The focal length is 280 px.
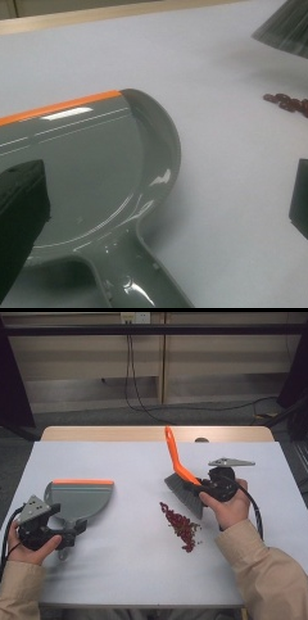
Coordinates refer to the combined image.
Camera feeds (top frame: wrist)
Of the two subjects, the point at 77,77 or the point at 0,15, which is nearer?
the point at 77,77

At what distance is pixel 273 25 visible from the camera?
28.5cm

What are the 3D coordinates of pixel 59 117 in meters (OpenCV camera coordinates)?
(-0.077, -0.030, 0.224)

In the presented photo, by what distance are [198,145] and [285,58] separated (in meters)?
0.225

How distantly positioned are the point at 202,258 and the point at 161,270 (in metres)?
0.052

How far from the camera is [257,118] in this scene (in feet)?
0.870

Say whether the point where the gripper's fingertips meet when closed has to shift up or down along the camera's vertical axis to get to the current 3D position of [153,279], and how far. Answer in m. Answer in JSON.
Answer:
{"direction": "down", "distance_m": 0.045}

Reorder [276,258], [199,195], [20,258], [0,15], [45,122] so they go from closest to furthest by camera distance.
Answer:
[20,258] < [276,258] < [199,195] < [45,122] < [0,15]

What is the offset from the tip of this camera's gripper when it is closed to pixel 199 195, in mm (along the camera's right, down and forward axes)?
(27, 21, 79)

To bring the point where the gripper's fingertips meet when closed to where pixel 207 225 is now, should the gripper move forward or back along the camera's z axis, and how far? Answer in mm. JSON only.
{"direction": "forward", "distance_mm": 64}

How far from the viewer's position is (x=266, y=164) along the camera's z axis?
0.732 feet

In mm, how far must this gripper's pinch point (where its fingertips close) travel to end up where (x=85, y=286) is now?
78

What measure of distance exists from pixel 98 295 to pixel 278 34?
11.22 inches

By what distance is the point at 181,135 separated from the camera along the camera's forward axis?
0.236 m

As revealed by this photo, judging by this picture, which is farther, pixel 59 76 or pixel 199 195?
pixel 59 76

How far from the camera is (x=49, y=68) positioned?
283mm

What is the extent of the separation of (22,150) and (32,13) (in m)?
1.383

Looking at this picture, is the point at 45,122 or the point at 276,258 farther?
the point at 45,122

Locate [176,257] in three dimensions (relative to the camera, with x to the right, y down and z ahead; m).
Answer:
(0.013, 0.059, 0.160)

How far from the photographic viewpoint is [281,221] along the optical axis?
18.7 cm

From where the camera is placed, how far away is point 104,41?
0.340m

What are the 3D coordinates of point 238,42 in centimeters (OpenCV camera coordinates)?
(11.4, -15.2, 38.5)

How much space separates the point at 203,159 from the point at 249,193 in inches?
1.64

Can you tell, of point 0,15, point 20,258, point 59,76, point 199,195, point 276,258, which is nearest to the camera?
point 20,258

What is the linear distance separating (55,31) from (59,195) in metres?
0.256

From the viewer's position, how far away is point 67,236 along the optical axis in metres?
0.157

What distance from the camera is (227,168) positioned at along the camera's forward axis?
0.215 meters
